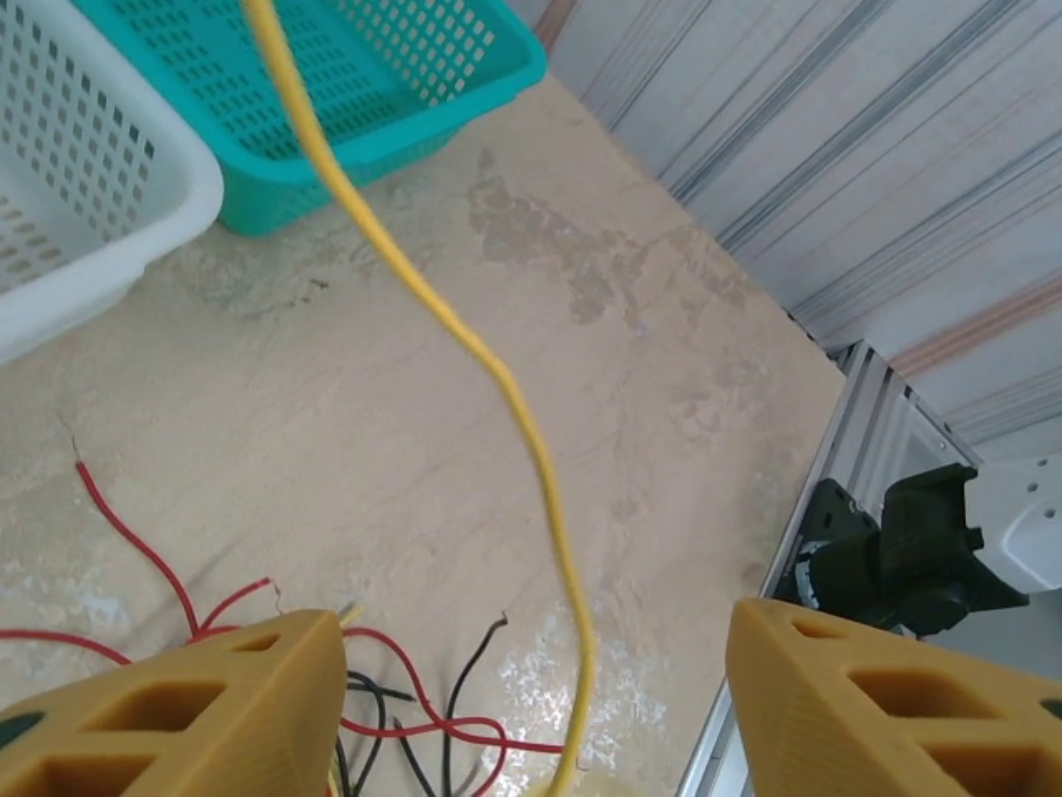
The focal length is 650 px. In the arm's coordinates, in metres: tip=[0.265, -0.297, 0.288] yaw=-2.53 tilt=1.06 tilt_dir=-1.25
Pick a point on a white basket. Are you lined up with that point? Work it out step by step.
White basket: at (108, 181)
Spot straight below the gripper: (265, 724)
Gap right in the image ≈ -0.131 m
Gap up in the image ≈ 0.231 m
Image right, in the arm's axes = (cos(yaw), sin(yaw)) = (cos(-2.53), sin(-2.53)) = (-0.819, -0.574)
Image up, in the arm's axes = (-sin(yaw), cos(yaw)) = (0.574, -0.819)
Move = gap right × image right + gap up × image up = -0.131 × (-0.819, -0.574) + 0.231 × (0.574, -0.819) = (0.240, -0.114) m
Target = tip + move = (0.265, -0.297) + (0.240, -0.114) = (0.505, -0.411) m
Distance to move = √(0.240² + (-0.114)²) = 0.266 m
Lined up (within 0.02 m)? 0.266 ≥ 0.02, so no
